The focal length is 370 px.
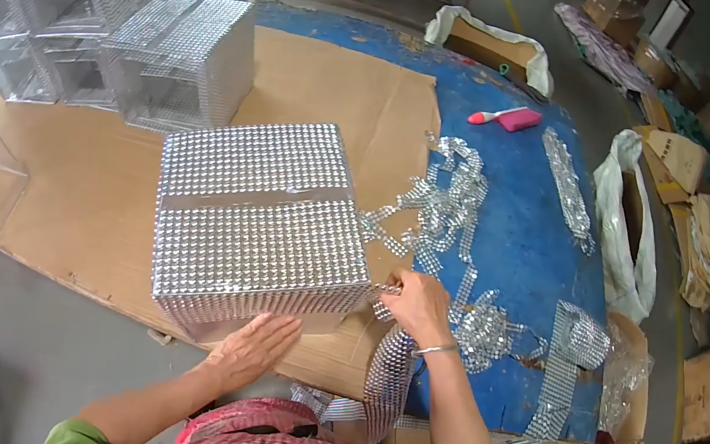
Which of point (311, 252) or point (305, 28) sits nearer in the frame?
point (311, 252)

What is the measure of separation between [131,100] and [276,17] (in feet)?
1.921

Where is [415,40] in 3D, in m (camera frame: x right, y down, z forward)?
(0.241, -0.646, 1.181)

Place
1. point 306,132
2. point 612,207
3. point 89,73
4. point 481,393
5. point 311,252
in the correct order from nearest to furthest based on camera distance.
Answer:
point 311,252 < point 306,132 < point 481,393 < point 89,73 < point 612,207

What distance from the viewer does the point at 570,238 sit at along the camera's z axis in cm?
89.9

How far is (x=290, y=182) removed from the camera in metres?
0.474

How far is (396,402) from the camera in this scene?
573 mm

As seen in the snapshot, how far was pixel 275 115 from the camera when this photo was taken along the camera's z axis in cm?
87.5

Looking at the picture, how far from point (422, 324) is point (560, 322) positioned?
571mm

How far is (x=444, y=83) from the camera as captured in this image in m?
1.093

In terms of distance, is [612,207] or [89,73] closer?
[89,73]

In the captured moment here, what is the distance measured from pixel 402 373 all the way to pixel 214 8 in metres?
0.799

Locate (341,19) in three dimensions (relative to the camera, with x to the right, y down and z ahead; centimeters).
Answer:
(-1.8, -71.0, 114.2)

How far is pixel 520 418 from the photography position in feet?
2.065

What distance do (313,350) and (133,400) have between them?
357 millimetres

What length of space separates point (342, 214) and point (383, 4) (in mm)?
2333

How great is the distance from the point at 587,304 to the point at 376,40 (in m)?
1.015

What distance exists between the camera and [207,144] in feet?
1.546

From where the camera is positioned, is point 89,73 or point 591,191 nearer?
point 89,73

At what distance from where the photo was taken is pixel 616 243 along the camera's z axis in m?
0.948

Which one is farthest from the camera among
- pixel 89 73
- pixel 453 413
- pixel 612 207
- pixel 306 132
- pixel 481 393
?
pixel 612 207

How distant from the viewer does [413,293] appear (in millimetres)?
436

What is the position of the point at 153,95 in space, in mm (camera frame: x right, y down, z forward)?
(-465, -316, 740)
